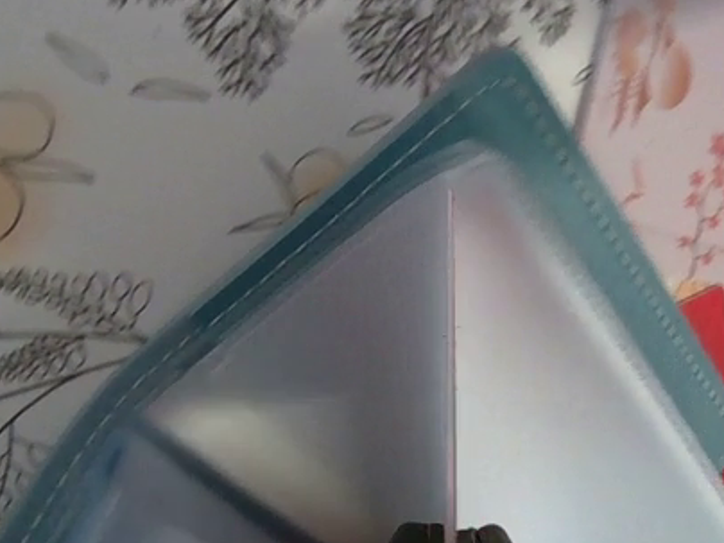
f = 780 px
Query: Tell me the distance from the viewpoint to the surface at (396, 68). I need it in millimetres. Format: JSON
Result: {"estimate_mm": 122}
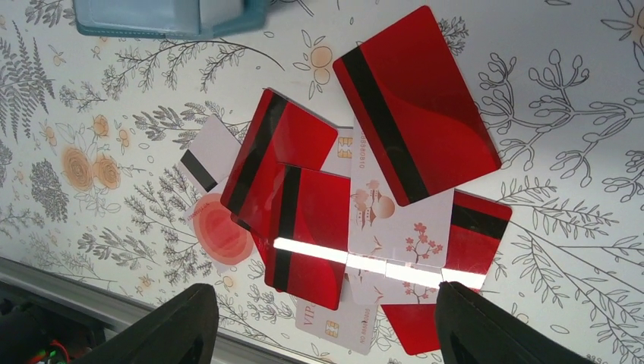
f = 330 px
Query: Tell me the distance from the viewpoint to the surface at (420, 290). I need it in millimetres. Format: JSON
Result: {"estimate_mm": 182}
